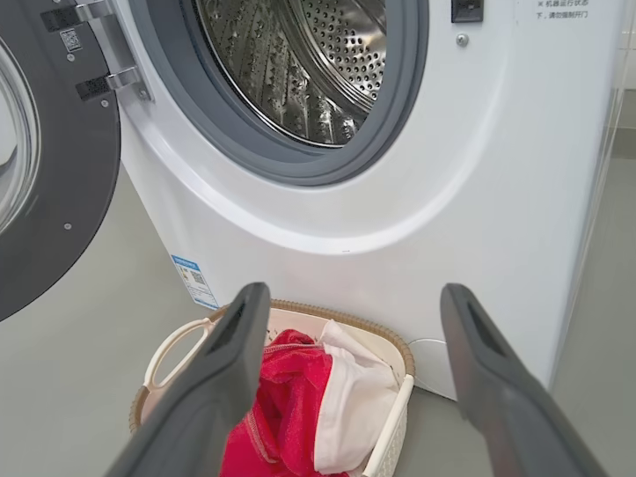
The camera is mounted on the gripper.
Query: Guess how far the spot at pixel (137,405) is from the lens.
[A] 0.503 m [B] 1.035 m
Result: A
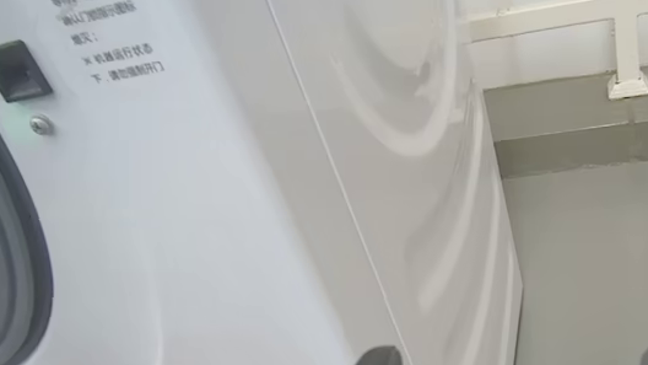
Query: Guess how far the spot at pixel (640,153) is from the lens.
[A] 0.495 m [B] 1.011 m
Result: B
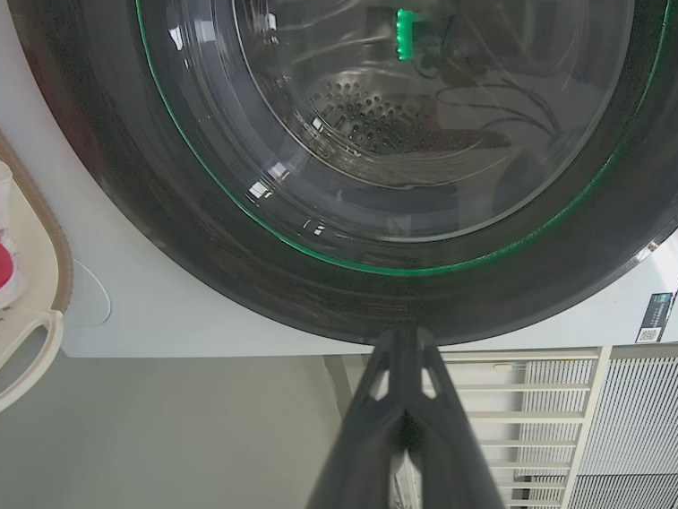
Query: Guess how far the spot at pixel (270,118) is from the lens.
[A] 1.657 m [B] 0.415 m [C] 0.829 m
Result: B
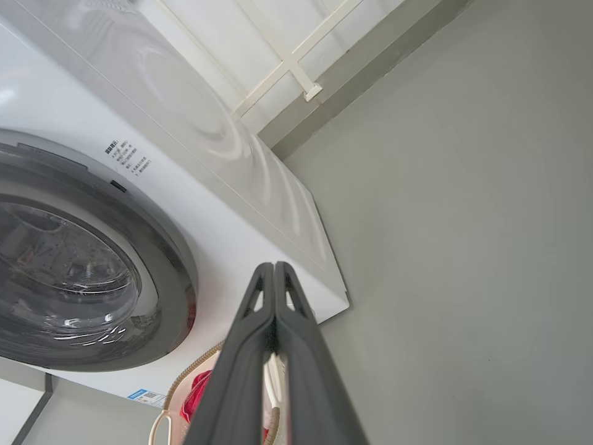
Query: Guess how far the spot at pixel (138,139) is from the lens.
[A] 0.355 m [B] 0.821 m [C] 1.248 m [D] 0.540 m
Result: A
